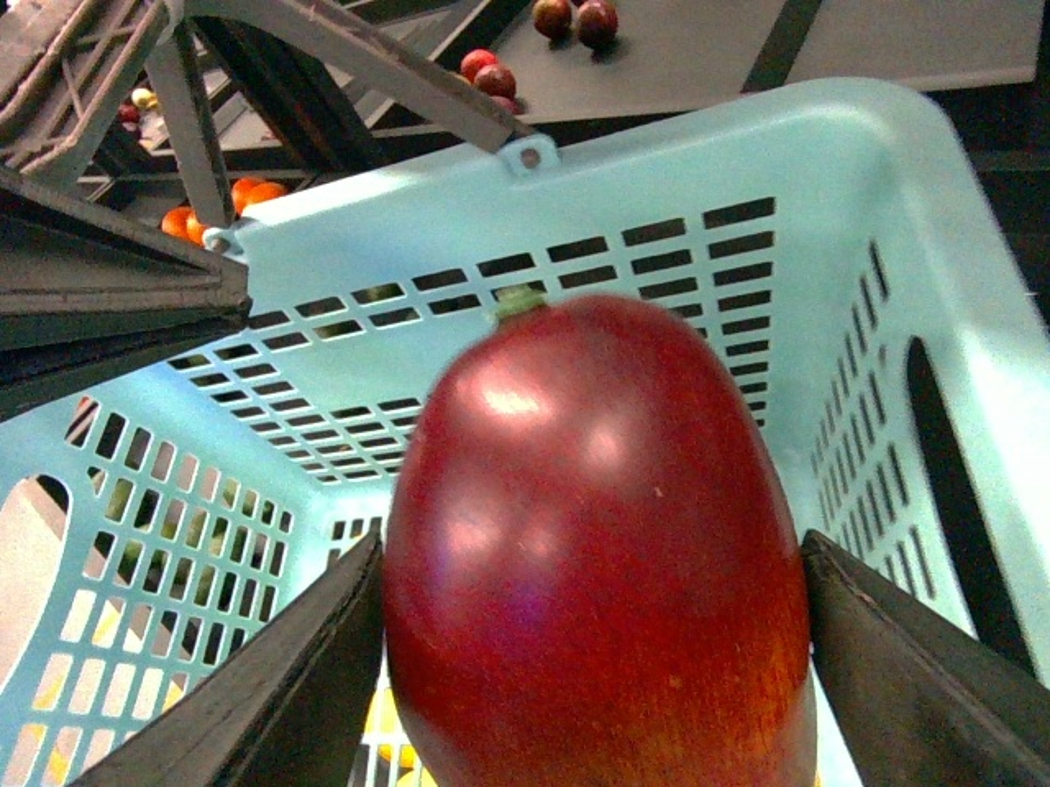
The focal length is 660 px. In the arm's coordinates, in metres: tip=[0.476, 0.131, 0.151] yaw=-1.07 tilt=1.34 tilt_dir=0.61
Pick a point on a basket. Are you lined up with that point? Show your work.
Basket: pixel (811, 222)
Where the gripper would land, going straight down: (577, 548)
Offset right in the picture ≈ 0.070 m
Offset up in the picture ≈ 0.149 m
Picture right, in the arm's axes = (cos(yaw), sin(yaw)) = (cos(-1.07), sin(-1.07)) = (0.480, -0.877)
Picture up, in the arm's axes = (-sin(yaw), cos(yaw)) = (0.877, 0.480)
Move = offset right * picture right + offset up * picture up = 0.070 * (0.480, -0.877) + 0.149 * (0.877, 0.480) = (0.164, 0.010) m
Target = tip + move = (0.476, 0.131) + (0.164, 0.010) = (0.640, 0.141) m
Length of the move = sqrt(0.164^2 + 0.010^2) = 0.164 m
Lined up (within 0.02 m)? 0.164 >= 0.02, so no
